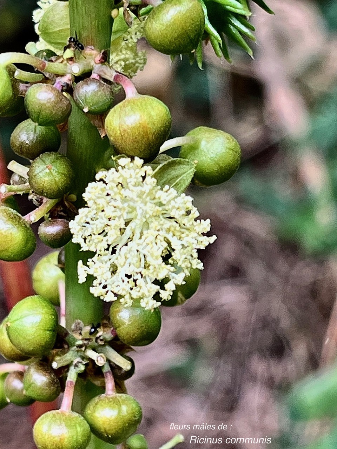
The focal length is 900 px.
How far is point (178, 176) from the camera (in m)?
0.117
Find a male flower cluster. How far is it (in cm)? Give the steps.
Location: (137, 235)
Opposite edges: (118, 160), (157, 306)
Span in the image = sqrt((157 - 118)^2 + (306 - 160)^2) = 151 px
Physical span: about 1.9 cm
Depth = focal length * physical span / span in the image = 900 * 1.9 / 151 = 11.3 cm
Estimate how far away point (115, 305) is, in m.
0.120
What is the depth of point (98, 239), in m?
0.115
